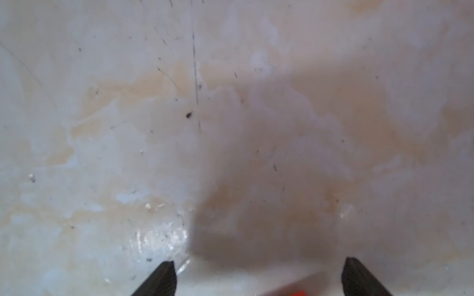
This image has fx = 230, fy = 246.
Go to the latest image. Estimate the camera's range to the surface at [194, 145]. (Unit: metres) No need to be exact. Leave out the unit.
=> 0.11
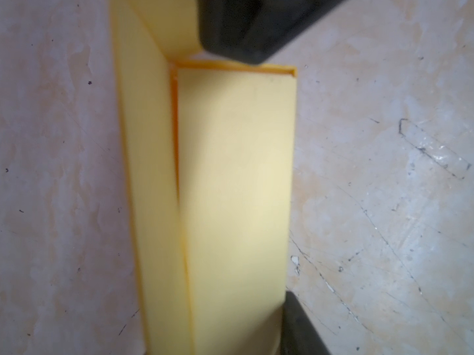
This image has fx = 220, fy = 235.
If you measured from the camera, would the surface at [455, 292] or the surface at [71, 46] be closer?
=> surface at [455, 292]
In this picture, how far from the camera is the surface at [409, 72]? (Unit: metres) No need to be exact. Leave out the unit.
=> 0.17
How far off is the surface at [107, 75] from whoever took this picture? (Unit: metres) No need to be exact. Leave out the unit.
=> 0.22
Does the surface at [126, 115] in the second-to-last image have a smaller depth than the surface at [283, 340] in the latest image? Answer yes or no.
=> no
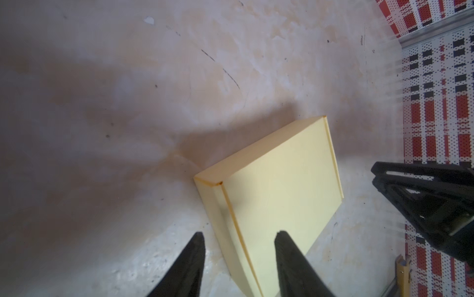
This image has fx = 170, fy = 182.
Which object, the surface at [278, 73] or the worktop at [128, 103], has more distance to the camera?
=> surface at [278, 73]
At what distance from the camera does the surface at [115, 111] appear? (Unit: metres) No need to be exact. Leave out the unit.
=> 0.11
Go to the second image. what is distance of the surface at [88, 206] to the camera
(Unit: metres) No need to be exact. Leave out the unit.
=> 0.23
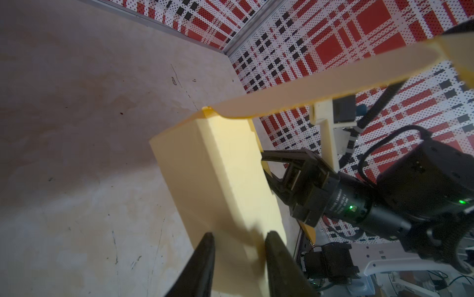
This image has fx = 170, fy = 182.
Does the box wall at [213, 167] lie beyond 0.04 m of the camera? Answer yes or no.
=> yes
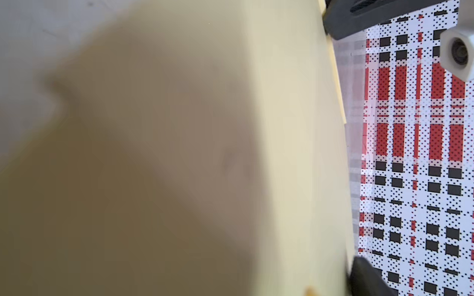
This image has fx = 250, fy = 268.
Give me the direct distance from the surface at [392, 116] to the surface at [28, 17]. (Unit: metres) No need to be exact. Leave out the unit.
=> 0.58
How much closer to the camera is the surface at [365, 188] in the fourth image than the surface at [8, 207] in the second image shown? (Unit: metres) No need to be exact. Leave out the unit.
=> 0.05
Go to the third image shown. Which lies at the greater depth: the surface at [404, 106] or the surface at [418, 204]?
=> surface at [404, 106]
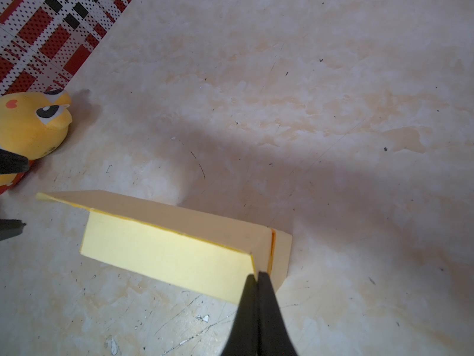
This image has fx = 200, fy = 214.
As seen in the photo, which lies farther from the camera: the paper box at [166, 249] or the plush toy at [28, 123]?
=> plush toy
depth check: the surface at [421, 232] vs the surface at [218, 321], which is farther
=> surface at [218, 321]
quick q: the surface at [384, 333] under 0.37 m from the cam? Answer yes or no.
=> yes
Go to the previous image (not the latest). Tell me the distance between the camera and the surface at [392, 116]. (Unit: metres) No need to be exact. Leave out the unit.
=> 0.50
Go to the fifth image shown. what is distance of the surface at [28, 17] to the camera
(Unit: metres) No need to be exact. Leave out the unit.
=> 0.07
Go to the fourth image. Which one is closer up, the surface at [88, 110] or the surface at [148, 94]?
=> surface at [88, 110]
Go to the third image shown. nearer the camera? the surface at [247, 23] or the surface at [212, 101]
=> surface at [212, 101]
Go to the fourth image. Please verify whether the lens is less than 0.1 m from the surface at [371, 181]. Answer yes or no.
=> no
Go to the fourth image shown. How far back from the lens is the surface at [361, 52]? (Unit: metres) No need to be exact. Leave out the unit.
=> 0.59
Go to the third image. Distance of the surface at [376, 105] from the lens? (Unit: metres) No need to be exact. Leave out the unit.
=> 0.42
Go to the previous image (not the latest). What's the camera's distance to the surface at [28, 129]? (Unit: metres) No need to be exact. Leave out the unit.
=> 0.07
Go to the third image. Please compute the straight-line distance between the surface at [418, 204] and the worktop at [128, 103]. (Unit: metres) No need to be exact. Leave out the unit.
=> 0.31
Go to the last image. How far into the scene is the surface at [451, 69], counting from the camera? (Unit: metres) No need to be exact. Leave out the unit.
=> 0.20
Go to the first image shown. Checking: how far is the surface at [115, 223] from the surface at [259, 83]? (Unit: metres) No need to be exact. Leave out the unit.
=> 0.09
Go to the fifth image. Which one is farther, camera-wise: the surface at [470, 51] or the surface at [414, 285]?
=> surface at [414, 285]
